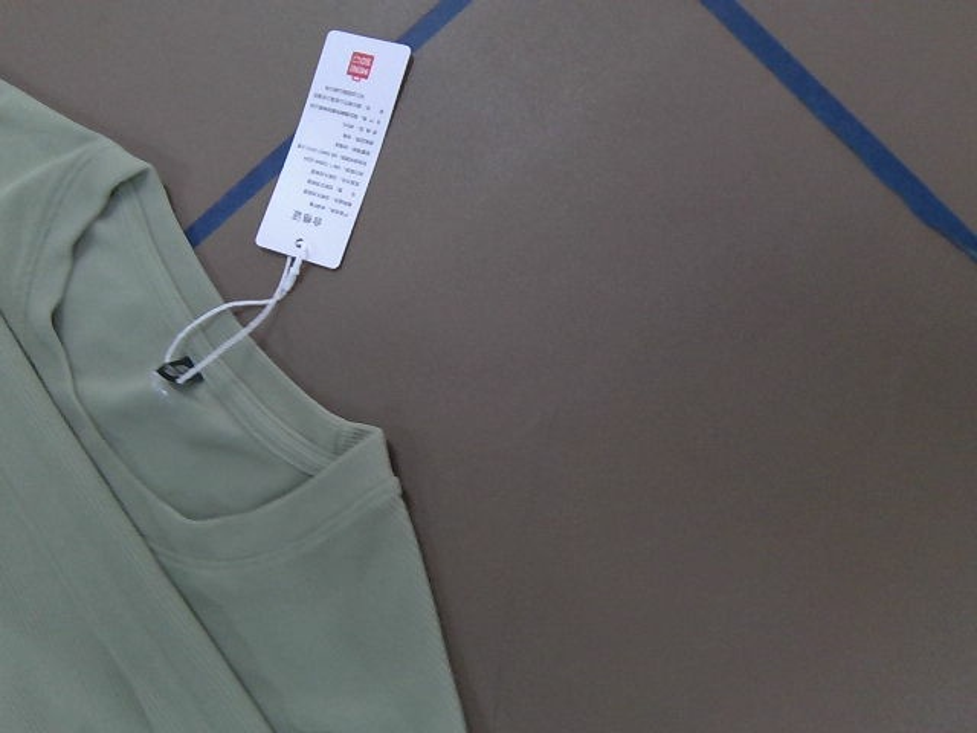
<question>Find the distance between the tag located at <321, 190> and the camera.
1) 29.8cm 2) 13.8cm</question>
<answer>1) 29.8cm</answer>
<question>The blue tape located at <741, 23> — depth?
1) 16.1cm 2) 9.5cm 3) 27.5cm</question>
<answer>3) 27.5cm</answer>
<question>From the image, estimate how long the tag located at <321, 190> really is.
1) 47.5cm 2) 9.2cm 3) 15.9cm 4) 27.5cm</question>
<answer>2) 9.2cm</answer>
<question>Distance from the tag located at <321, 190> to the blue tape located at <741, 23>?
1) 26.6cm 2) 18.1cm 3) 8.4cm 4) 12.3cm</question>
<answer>2) 18.1cm</answer>
